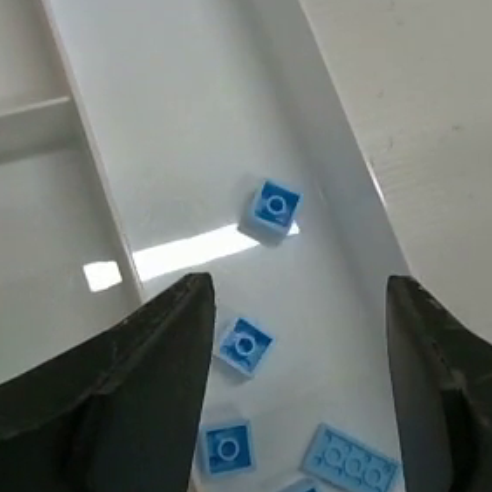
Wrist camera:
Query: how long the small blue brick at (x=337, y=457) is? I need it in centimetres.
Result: 3.2 cm.
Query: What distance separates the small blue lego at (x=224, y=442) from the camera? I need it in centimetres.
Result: 21.2 cm.
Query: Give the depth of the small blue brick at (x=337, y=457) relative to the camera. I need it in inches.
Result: 9.1 in.
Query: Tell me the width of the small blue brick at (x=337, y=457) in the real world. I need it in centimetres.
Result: 1.6 cm.
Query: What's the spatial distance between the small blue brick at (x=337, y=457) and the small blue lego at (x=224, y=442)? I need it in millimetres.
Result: 41 mm.
